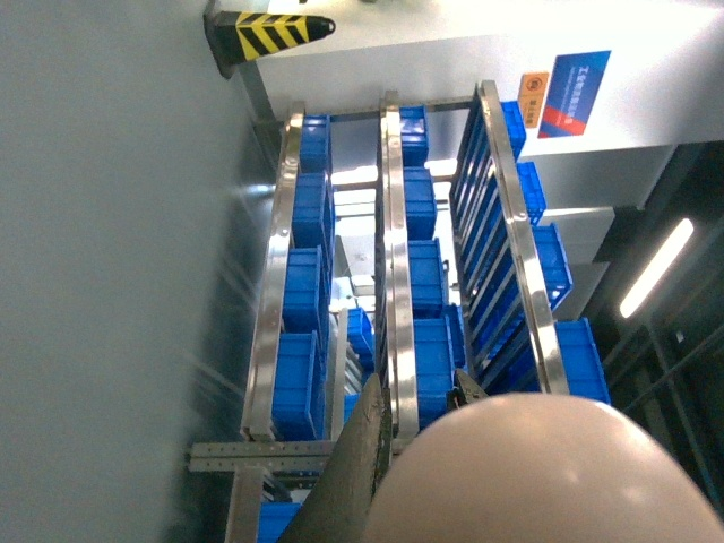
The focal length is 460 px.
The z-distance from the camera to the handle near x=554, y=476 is 6.7cm.
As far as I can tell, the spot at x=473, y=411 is 8.0cm from the camera.
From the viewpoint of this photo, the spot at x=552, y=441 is 7.1cm away.
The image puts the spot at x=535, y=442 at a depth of 7.1cm.
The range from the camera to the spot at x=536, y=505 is 6.4cm.
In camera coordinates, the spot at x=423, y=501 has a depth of 6.9cm.
